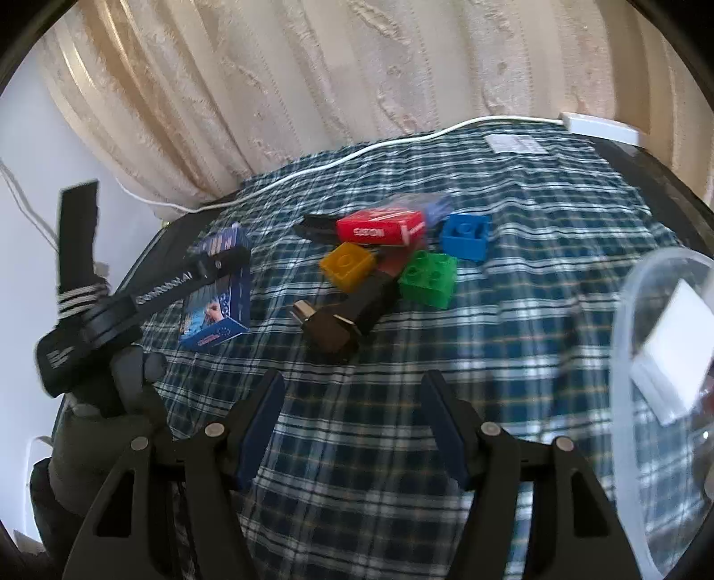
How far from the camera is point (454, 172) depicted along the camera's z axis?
0.901 ft

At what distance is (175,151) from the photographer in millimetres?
454

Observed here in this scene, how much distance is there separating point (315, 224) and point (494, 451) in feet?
0.843

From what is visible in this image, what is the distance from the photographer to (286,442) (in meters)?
0.151

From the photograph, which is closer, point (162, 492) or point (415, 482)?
point (162, 492)

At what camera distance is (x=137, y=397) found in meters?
0.125

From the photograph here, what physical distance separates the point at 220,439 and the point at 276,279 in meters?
0.203

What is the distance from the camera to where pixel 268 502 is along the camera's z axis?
12.6 cm

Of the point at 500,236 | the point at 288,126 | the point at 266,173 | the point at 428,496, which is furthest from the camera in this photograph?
the point at 266,173

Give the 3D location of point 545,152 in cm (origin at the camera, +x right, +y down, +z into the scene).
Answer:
(25.4, -20.1, 25.1)

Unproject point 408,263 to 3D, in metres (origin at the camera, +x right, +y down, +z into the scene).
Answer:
(0.039, -0.029, 0.185)

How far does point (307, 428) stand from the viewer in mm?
153

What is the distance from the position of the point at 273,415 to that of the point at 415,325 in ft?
0.359

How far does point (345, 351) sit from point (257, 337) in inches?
3.53

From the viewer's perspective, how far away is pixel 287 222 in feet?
1.084

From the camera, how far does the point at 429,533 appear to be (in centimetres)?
9.3

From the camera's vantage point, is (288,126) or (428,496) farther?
(288,126)

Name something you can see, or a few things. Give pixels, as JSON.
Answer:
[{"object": "clear smooth plastic tub", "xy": [647, 312]}]
